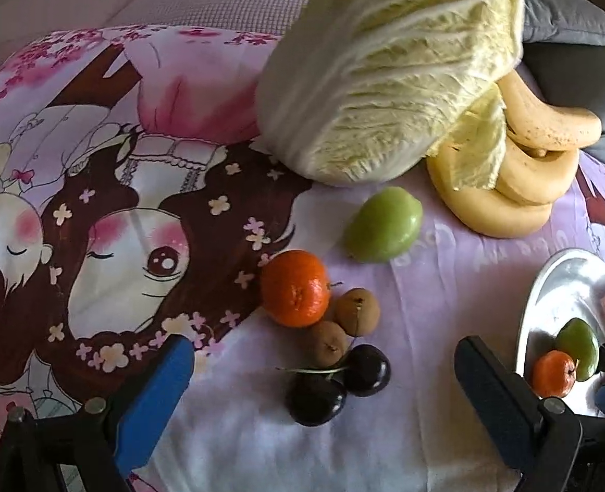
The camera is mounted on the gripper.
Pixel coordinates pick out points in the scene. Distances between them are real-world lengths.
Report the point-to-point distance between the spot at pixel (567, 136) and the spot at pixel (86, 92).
Looks like 40.7 centimetres.
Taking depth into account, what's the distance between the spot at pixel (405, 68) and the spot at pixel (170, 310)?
Estimated: 16.6 centimetres.
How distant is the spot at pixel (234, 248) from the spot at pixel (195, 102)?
I'd say 13.5 centimetres.
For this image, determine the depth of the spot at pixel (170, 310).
Around 16.4 centimetres.
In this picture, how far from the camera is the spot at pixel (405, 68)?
It's about 11.0 centimetres away.
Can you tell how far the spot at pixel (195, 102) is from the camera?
Its depth is about 23.2 centimetres.
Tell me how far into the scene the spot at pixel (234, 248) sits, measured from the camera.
Maybe 18.5 centimetres.
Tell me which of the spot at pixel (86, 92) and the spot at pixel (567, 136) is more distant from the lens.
That's the spot at pixel (86, 92).
